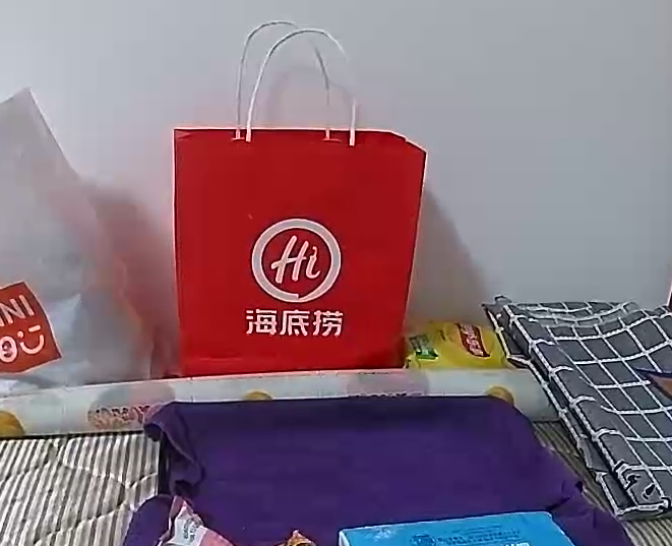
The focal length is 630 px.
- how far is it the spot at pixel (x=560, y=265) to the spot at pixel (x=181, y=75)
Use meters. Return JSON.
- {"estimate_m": 0.513}
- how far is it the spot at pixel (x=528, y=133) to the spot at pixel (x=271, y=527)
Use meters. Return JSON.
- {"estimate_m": 0.546}
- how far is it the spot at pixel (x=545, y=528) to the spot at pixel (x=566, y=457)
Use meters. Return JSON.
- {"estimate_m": 0.224}
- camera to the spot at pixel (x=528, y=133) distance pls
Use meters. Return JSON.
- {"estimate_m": 0.727}
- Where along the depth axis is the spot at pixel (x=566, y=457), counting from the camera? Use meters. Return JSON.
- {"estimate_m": 0.580}
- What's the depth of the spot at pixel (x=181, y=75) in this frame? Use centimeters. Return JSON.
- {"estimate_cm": 63.4}
